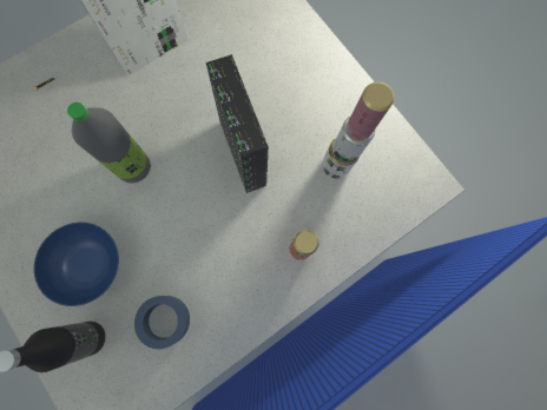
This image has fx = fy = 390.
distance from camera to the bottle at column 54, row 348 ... 68.9 centimetres
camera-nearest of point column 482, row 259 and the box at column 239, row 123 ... the box at column 239, row 123
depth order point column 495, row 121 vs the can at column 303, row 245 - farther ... point column 495, row 121
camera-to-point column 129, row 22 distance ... 88.7 centimetres
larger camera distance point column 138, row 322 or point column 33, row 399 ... point column 33, row 399
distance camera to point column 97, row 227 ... 89.5 centimetres
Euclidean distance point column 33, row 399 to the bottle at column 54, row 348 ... 136.1 centimetres
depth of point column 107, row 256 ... 92.3 centimetres
